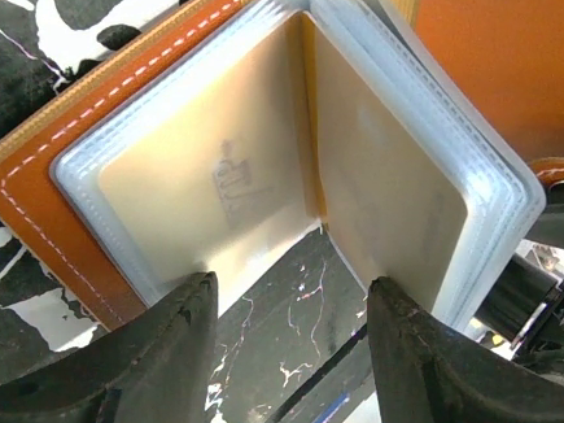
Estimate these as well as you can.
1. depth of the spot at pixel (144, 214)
11 centimetres from the camera.
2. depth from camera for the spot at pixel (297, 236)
Around 17 centimetres.
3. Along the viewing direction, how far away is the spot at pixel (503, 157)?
I'd estimate 9 centimetres.
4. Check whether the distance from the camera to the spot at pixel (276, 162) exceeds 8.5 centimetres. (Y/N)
Y
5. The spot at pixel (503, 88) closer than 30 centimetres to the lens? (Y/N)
Y
